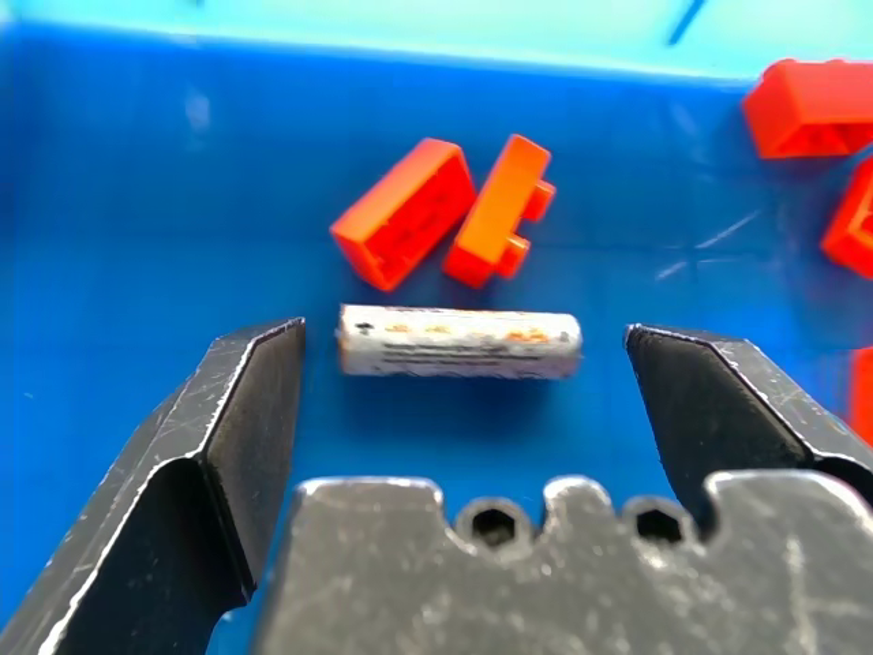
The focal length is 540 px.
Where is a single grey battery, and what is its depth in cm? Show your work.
Pixel: (459, 341)
Endpoints: (337, 339), (579, 349)
Span in pixels = √((579 − 337)² + (349 − 339)²) = 242 px
Actual span ≈ 5.6 cm
Depth = focal length × actual span / span in pixels = 540 × 5.6 / 242 = 12.5 cm
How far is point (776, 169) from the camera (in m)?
0.161
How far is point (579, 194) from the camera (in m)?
0.152
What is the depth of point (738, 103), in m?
0.159
